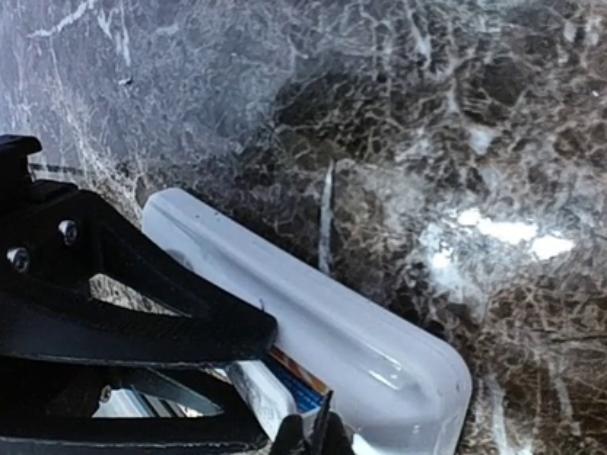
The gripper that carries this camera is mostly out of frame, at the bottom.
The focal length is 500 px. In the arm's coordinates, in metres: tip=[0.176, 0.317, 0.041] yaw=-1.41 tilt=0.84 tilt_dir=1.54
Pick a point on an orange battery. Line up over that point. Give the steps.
Orange battery: at (299, 375)
Going straight down, the gripper lands at: (346, 410)
Offset right in the image ≈ -0.014 m
Offset up in the image ≈ 0.003 m
Image right, in the arm's axes = (cos(yaw), sin(yaw)) = (cos(-1.41), sin(-1.41)) = (0.160, -0.987)
Image up, in the arm's axes = (-sin(yaw), cos(yaw)) = (0.987, 0.160)
Move = offset right × image right + offset up × image up = -0.014 × (0.160, -0.987) + 0.003 × (0.987, 0.160) = (0.001, 0.014) m
Target = tip + move = (0.176, 0.317) + (0.001, 0.014) = (0.177, 0.331) m
Length of the move = √(0.001² + 0.014²) = 0.014 m
Lined up already (within 0.02 m)? 0.014 < 0.02, so yes
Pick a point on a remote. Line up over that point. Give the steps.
Remote: at (352, 331)
Going straight down, the gripper lands at: (346, 410)
Offset right in the image ≈ -0.005 m
Offset up in the image ≈ 0.016 m
Image right, in the arm's axes = (cos(yaw), sin(yaw)) = (cos(-1.41), sin(-1.41)) = (0.160, -0.987)
Image up, in the arm's axes = (-sin(yaw), cos(yaw)) = (0.987, 0.160)
Move = offset right × image right + offset up × image up = -0.005 × (0.160, -0.987) + 0.016 × (0.987, 0.160) = (0.015, 0.007) m
Target = tip + move = (0.176, 0.317) + (0.015, 0.007) = (0.191, 0.324) m
Length of the move = √(0.015² + 0.007²) = 0.017 m
Lined up already (within 0.02 m)? 0.017 < 0.02, so yes
